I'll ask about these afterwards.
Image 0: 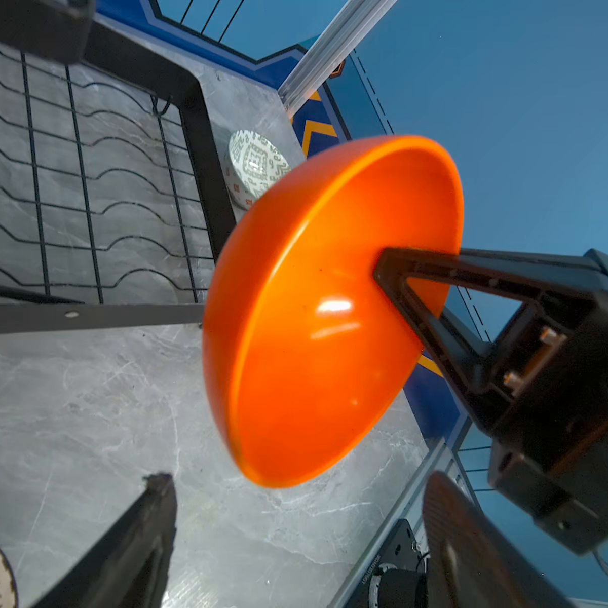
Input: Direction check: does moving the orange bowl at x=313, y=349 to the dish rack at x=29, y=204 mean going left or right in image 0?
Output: left
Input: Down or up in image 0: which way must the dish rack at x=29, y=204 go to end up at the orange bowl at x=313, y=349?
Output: down
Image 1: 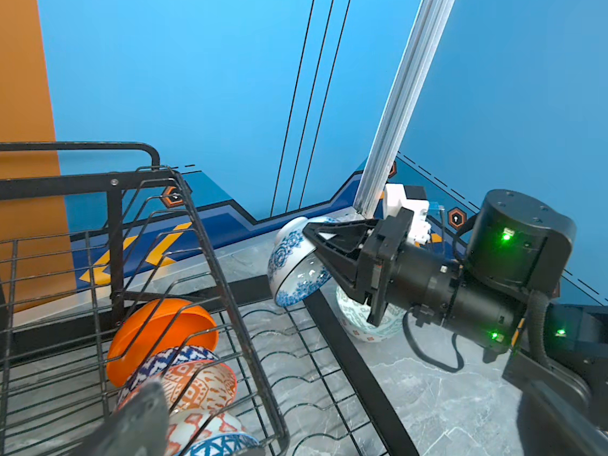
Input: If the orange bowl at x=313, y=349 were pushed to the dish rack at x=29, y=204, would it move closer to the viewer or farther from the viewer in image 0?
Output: farther
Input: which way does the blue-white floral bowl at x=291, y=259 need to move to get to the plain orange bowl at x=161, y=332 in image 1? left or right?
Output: left
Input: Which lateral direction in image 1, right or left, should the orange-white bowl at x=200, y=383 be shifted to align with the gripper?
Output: right
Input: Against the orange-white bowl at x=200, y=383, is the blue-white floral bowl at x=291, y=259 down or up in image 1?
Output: up
